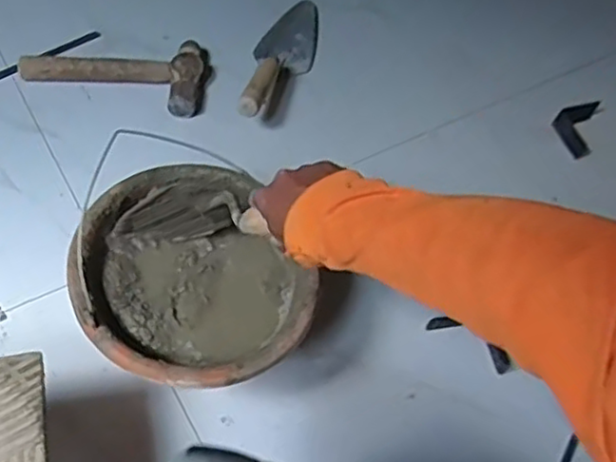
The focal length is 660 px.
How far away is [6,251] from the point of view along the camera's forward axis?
2.771ft

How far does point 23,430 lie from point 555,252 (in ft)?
1.44

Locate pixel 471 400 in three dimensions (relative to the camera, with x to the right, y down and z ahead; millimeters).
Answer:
(191, 204, 832)

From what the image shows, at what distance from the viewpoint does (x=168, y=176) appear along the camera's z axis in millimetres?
758

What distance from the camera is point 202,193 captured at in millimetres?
683

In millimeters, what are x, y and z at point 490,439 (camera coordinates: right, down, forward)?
(211, 247, 824)

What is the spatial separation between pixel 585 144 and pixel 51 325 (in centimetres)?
85.9

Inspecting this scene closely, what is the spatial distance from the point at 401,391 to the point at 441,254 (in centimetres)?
44.0

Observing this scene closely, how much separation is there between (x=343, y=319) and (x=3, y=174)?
20.63 inches

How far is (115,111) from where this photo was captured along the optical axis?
0.99 m

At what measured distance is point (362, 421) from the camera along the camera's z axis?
82.9 centimetres

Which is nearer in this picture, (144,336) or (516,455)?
(144,336)

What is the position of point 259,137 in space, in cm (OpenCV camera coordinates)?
(-8.0, -14.6, 104.6)

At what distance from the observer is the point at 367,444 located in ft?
2.71

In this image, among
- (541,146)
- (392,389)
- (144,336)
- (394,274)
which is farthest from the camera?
(541,146)

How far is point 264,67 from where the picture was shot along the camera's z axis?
1022mm

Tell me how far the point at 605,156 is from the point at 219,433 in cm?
75.4

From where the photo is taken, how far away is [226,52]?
111.2cm

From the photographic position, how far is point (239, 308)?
72.4cm

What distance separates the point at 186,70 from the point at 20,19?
1.093 ft

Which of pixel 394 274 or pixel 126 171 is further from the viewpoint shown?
pixel 126 171

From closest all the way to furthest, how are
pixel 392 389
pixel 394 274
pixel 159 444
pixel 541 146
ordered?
pixel 394 274, pixel 159 444, pixel 392 389, pixel 541 146

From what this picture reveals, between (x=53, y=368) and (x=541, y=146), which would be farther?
(x=541, y=146)
